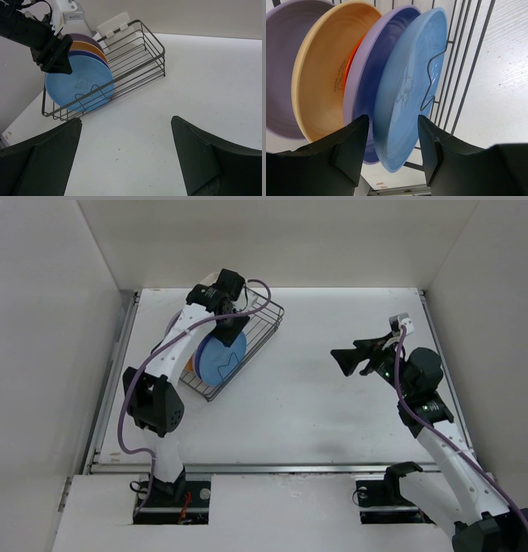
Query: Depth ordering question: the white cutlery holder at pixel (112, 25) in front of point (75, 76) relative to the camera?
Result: no
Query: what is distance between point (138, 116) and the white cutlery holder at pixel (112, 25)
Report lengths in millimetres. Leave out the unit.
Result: 357
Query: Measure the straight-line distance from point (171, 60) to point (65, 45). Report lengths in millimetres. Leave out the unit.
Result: 354
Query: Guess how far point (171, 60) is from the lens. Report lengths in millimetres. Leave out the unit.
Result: 564
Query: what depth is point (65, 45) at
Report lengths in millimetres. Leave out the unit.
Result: 355
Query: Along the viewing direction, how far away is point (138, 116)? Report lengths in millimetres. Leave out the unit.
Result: 479
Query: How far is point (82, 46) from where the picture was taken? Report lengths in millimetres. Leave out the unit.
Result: 483
